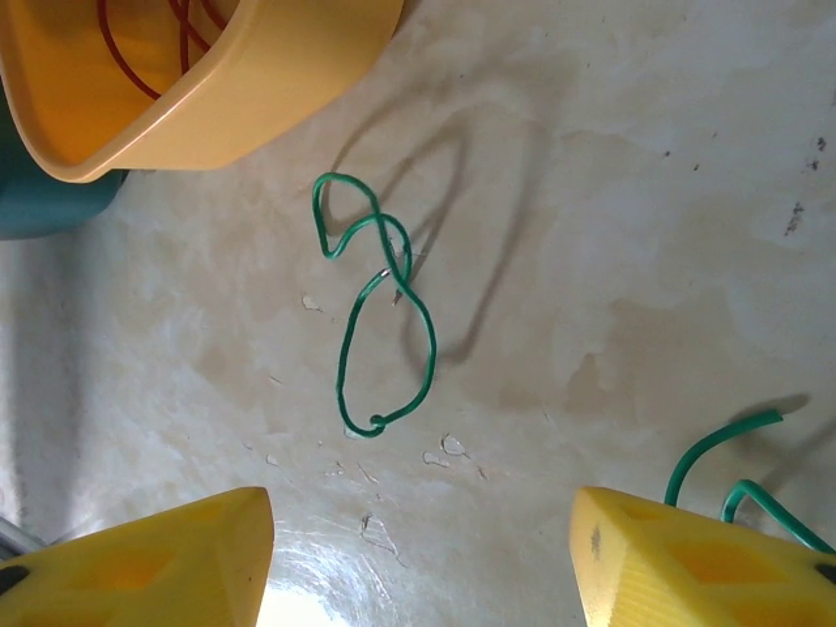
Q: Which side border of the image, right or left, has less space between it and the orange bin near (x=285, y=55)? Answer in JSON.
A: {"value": "left"}
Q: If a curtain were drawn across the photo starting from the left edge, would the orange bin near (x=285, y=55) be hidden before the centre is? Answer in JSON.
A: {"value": "yes"}
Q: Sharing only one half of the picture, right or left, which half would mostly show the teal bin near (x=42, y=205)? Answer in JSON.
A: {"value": "left"}
